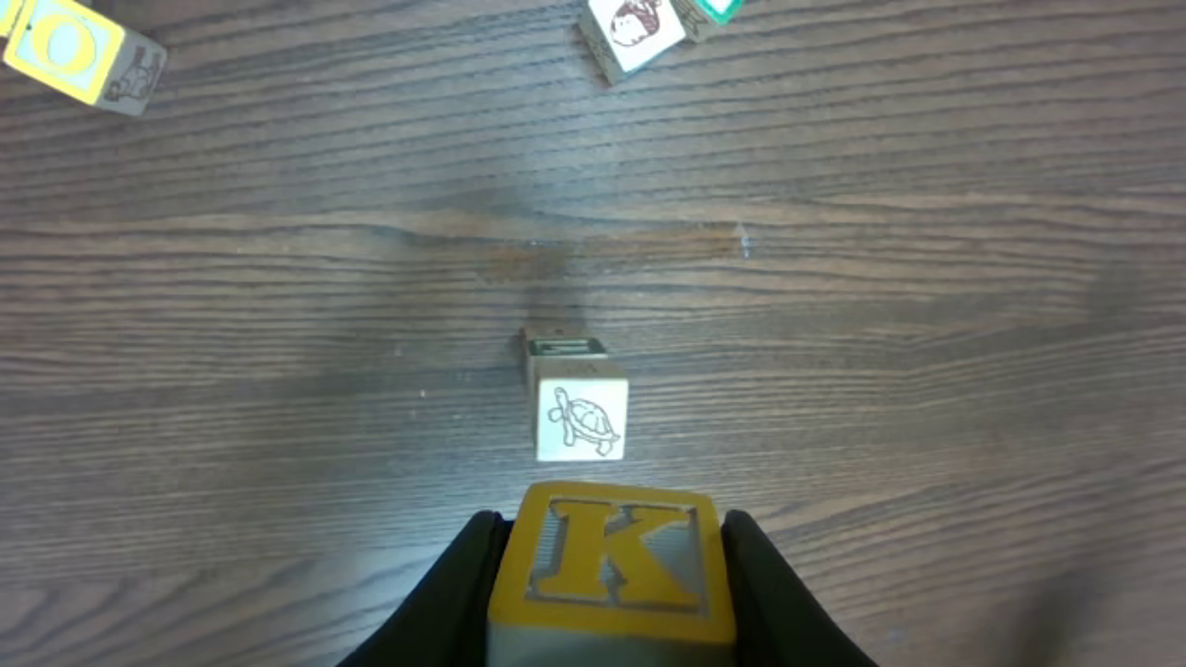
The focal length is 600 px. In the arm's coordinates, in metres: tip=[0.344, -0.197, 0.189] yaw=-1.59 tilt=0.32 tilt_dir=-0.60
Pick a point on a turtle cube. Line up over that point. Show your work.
Turtle cube: at (582, 386)
Spot straight below the gripper: (589, 547)
Offset right in the image ~ 0.017 m
Offset up in the image ~ -0.003 m
Image right, in the arm's axes = (cos(yaw), sin(yaw)) = (cos(-1.59), sin(-1.59)) = (-0.019, -1.000)
Image up, in the arm's axes = (-sin(yaw), cos(yaw)) = (1.000, -0.019)
Move = offset right * image right + offset up * image up = 0.017 * (-0.019, -1.000) + (-0.003) * (1.000, -0.019) = (-0.003, -0.017) m
Goal = tip + move = (0.344, -0.197) + (-0.003, -0.017) = (0.341, -0.214) m
Length of the move = sqrt((-0.003)**2 + (-0.017)**2) = 0.017 m
Lined up already (within 0.02 m)? 0.017 < 0.02, so yes
